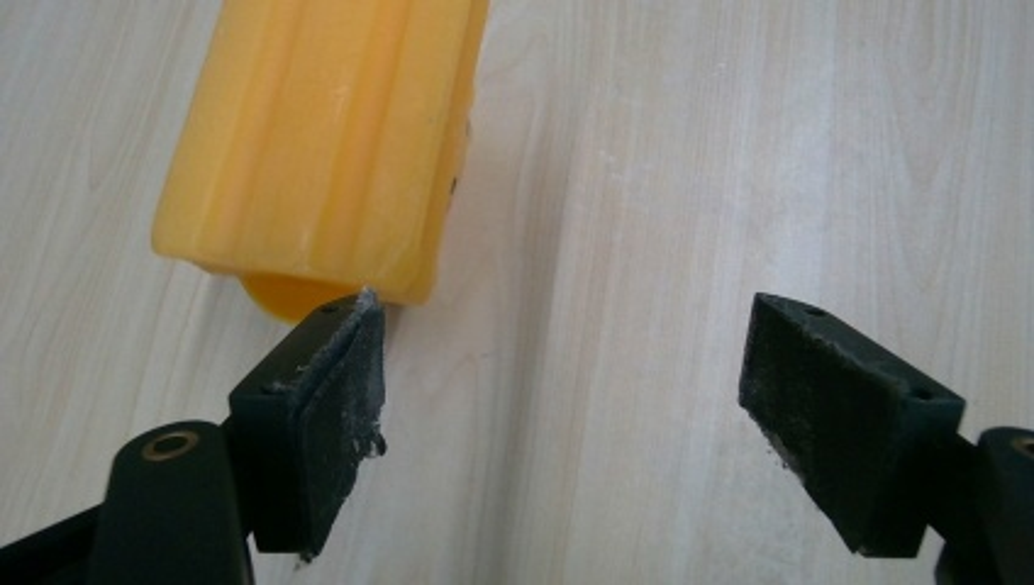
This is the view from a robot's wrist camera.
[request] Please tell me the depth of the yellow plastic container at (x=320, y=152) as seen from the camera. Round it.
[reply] 14 centimetres
